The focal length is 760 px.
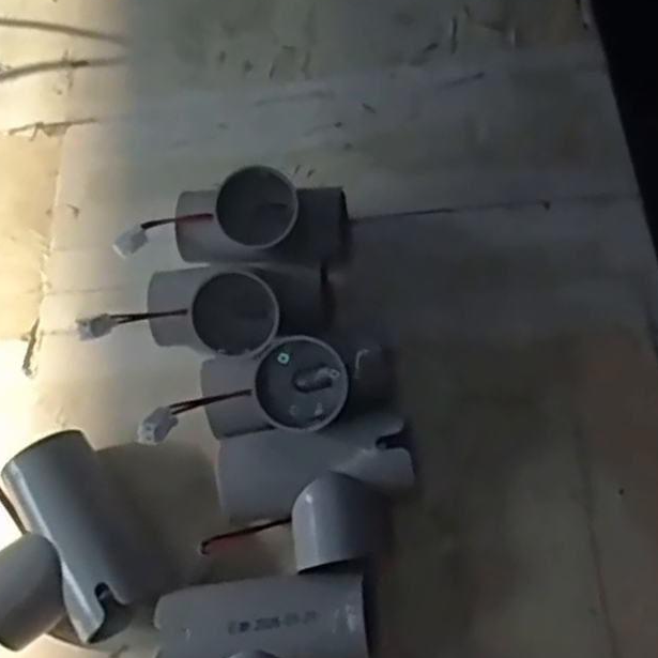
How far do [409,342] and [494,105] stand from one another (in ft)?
0.455

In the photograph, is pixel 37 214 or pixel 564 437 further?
pixel 37 214

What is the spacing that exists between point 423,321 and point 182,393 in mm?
109

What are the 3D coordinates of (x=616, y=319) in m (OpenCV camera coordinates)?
(0.131, -0.004, 0.334)

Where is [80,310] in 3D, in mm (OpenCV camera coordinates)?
(-113, -10, 375)

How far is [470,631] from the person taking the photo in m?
0.300

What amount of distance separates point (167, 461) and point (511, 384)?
0.149 m

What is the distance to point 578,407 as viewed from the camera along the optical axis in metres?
0.325

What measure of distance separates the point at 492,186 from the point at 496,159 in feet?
0.053

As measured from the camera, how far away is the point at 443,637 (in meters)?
0.300

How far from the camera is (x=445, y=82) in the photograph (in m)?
0.396

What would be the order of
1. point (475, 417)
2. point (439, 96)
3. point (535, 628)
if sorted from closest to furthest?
point (535, 628), point (475, 417), point (439, 96)

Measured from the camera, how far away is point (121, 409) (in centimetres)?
35.2

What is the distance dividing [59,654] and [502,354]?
0.210 meters

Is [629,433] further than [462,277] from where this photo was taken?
No

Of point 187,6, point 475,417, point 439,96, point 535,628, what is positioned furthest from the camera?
point 187,6

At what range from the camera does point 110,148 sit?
407 mm

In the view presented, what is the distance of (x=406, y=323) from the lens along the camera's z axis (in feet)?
1.130

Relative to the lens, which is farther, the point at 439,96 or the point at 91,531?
the point at 439,96

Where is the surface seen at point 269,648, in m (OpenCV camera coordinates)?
(-0.018, 0.109, 0.281)

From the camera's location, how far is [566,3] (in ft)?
1.336

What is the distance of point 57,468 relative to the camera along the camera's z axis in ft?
1.038

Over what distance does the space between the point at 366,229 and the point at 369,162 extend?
1.55 inches
